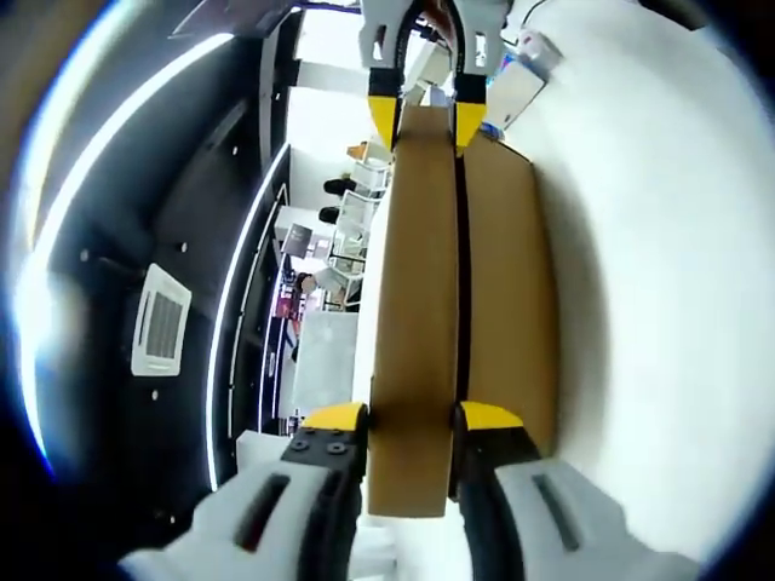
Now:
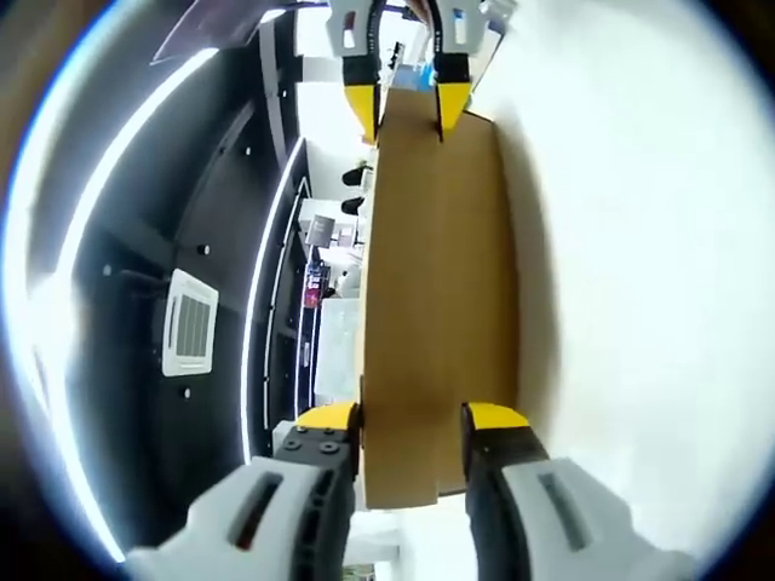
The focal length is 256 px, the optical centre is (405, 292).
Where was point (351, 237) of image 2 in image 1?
[327, 250]
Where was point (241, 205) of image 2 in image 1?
[221, 205]
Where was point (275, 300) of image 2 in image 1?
[245, 307]
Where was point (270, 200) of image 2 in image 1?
[250, 203]
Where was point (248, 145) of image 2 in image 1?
[236, 144]
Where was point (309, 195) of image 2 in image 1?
[287, 202]
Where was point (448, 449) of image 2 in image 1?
hidden
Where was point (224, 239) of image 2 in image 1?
[201, 238]
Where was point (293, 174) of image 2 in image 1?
[274, 180]
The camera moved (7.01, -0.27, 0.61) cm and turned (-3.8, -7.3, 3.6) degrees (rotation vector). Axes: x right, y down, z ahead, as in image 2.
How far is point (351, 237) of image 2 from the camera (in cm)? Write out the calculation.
Same point in image 1: (327, 250)
Lens distortion: small
Corrected for the turn = (327, 250) rotated by (3.8, 7.3, -3.6) degrees = (358, 238)
Disparity in x = 358 - 351 = 7 px, too small to triangulate
Estimated depth ≈ 348.7 cm
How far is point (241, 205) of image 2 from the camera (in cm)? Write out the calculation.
Same point in image 1: (221, 205)
Lens distortion: too large to triangulate
Estimated depth ≈ 294.2 cm
